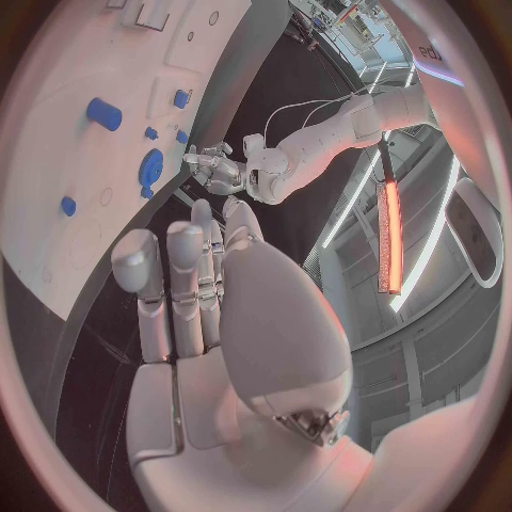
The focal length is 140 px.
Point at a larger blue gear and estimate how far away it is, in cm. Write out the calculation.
Location: (152, 165)
Edge pixels: (144, 187), (157, 149)
Apparent size = √((157 - 144)² + (187 - 149)²) = 40 px
Real size ≈ 6.1 cm
Depth = focal length × real size / apparent size = 140 × 6.1 / 40 = 21.4 cm
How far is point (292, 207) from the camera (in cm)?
121.6
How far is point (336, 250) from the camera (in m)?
2.967
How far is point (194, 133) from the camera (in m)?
0.333
